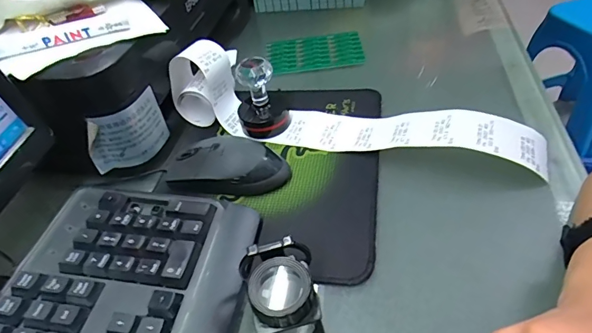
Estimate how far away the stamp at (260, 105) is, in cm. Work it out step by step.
Edge pixels: (243, 59), (272, 137)
Real span ≈ 8.5 cm
Span in the image = sqrt((272 - 243)^2 + (137 - 59)^2) = 83 px
Focal length ≈ 420 px
Distance = focal length * real span / span in the image = 420 * 8.5 / 83 = 43.0 cm
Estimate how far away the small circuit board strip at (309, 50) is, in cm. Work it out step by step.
Edge pixels: (267, 59), (362, 47)
Real span ≈ 12.7 cm
Span in the image = sqrt((362 - 267)^2 + (59 - 47)^2) = 96 px
Distance = focal length * real span / span in the image = 420 * 12.7 / 96 = 55.6 cm
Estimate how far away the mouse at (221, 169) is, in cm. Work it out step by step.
Edge pixels: (170, 164), (291, 173)
Real span ≈ 11.1 cm
Span in the image = sqrt((291 - 170)^2 + (173 - 164)^2) = 121 px
Distance = focal length * real span / span in the image = 420 * 11.1 / 121 = 38.5 cm
